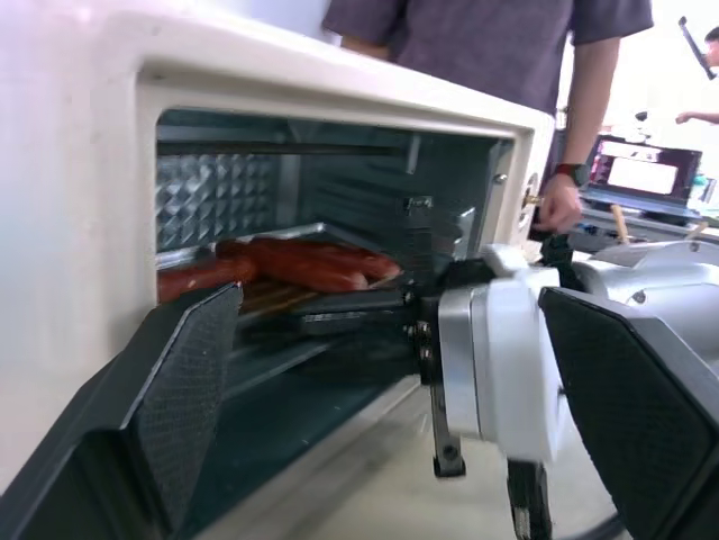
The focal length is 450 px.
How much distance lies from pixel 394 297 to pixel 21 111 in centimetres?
13.9

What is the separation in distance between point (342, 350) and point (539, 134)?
20.2cm

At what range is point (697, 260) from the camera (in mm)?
213

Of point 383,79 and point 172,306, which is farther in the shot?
point 383,79

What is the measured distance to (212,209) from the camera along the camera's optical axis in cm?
36.6

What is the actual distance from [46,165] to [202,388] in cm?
5.4

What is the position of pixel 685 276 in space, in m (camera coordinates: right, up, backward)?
(0.147, -0.002, -0.197)

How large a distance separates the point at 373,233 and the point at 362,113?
25.7 cm

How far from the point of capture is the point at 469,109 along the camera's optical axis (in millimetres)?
199

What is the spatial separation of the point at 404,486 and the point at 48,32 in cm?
22.8

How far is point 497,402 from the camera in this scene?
126mm

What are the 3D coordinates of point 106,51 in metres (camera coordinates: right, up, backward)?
(-0.047, 0.041, -0.081)

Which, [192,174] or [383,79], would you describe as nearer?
[383,79]

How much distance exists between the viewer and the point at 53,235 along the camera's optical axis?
3.52 inches

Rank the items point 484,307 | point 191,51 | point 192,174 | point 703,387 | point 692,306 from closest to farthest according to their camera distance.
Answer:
point 703,387, point 191,51, point 484,307, point 692,306, point 192,174

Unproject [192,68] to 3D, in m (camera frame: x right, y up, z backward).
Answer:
(-0.035, 0.043, -0.092)

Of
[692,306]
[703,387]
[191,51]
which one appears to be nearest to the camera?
[703,387]

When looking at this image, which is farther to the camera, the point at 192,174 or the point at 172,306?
the point at 192,174

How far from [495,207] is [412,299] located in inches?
5.86

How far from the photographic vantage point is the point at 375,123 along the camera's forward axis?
0.530 ft

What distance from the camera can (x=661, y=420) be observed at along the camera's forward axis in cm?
6.4

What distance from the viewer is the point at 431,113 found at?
7.08 inches

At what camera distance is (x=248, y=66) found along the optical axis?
102 millimetres
